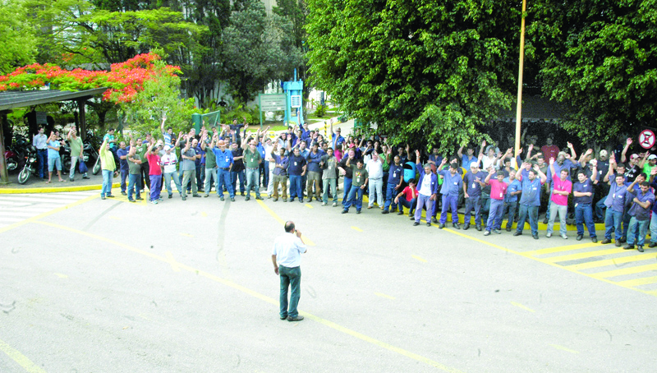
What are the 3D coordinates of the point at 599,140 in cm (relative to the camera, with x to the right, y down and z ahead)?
(763, -131, 1481)

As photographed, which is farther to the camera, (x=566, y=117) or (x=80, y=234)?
(x=566, y=117)

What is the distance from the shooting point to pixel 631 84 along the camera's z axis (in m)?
12.3

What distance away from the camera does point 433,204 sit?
13750 mm

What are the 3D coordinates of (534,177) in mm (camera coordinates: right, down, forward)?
(4980, -229, 12719)

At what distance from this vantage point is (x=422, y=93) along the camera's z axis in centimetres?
1416

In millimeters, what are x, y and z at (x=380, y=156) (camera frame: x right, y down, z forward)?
(1519, -873, 15305)

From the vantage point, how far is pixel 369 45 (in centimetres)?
1439

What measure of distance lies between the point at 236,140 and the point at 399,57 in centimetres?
732

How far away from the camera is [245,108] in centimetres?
4256

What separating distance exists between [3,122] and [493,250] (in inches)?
791

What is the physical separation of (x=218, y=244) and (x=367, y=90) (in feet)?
20.4

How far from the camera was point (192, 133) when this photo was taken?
16.9 metres

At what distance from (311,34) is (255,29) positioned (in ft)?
78.6

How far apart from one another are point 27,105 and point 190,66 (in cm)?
2131

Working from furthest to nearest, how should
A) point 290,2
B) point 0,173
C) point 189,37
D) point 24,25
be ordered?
point 290,2 → point 189,37 → point 24,25 → point 0,173

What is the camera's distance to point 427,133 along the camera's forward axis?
48.5 ft

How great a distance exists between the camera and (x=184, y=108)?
74.7 ft

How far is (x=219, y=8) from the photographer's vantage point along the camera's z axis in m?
40.7

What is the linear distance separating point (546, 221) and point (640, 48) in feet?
15.6

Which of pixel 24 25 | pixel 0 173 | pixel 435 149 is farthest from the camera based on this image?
pixel 24 25

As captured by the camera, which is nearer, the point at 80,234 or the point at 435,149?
the point at 80,234

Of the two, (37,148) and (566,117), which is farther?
(37,148)
